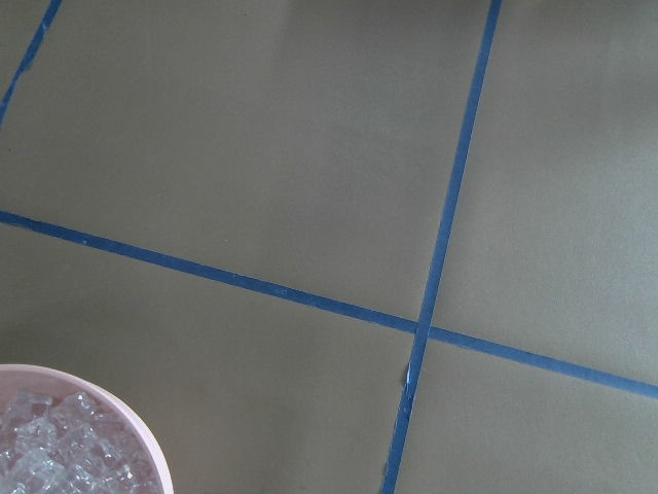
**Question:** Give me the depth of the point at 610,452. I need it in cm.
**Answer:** 37.4

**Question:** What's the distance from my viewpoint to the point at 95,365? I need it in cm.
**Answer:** 37.2

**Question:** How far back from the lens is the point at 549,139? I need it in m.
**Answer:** 0.433

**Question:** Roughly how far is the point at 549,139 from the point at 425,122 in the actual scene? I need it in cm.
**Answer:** 11.5

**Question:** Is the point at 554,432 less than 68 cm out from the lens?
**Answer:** Yes

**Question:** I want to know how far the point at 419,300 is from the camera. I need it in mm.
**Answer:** 395

